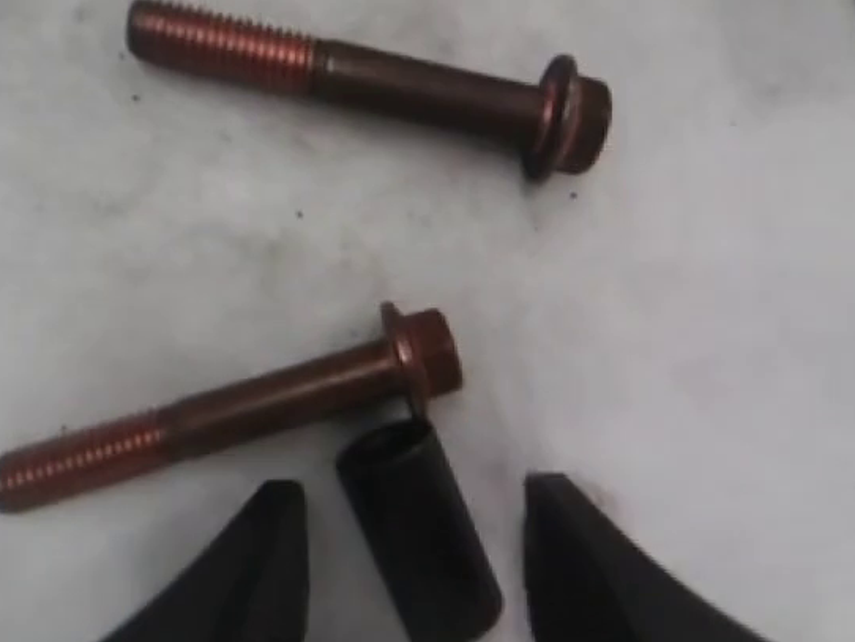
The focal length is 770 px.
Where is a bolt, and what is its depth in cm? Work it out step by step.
Location: (557, 120)
Edge pixels: (155, 64), (608, 126)
Apparent size = √((608 - 155)² + (126 - 64)²) = 457 px
True size ≈ 7.2 cm
Distance = focal length × true size / apparent size = 770 × 7.2 / 457 = 12.1 cm
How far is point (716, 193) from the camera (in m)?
0.152
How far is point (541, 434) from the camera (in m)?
0.151
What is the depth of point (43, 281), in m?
0.128
